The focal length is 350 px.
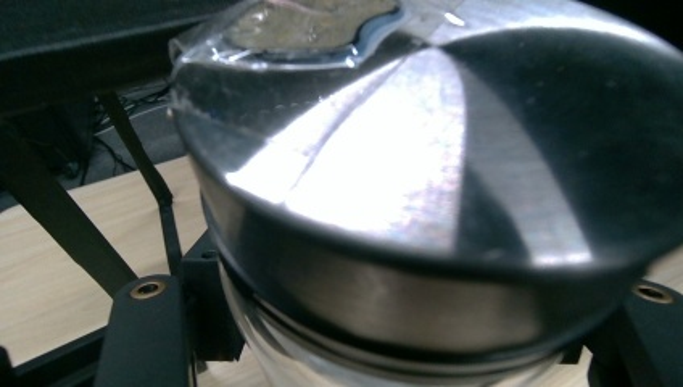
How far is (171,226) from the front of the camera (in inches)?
13.21

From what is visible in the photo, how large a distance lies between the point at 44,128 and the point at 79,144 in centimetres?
18.2

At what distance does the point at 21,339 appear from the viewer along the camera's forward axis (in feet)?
0.984

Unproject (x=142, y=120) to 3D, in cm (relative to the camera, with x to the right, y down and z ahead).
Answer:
(-109.6, -40.6, 191.4)

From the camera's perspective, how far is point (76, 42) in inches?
4.13

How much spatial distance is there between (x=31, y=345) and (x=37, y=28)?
1.010ft

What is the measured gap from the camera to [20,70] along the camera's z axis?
0.101 metres

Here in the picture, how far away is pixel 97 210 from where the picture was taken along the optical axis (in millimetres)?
359

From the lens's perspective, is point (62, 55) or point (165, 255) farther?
point (165, 255)

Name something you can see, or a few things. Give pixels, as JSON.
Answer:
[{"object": "lid", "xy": [435, 162]}]

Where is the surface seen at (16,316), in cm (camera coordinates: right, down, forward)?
(-29.5, 11.2, 31.6)

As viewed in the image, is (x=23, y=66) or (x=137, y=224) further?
(x=137, y=224)

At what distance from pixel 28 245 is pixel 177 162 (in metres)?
0.177

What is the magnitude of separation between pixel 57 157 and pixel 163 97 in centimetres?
81.1

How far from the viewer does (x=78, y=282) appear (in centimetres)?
33.4

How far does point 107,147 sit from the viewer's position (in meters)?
1.637

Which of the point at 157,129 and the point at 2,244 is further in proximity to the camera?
the point at 157,129

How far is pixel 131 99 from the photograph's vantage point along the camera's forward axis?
2.130m
